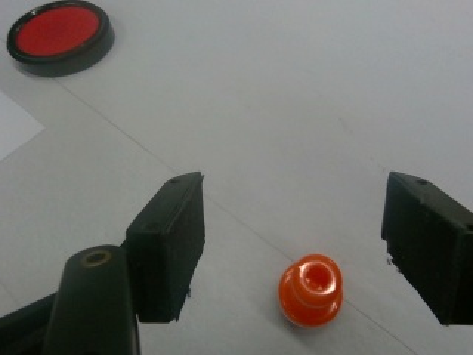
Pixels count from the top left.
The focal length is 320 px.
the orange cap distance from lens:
13 centimeters
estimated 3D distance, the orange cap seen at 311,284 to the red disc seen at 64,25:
24 centimeters
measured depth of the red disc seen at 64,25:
23 centimeters
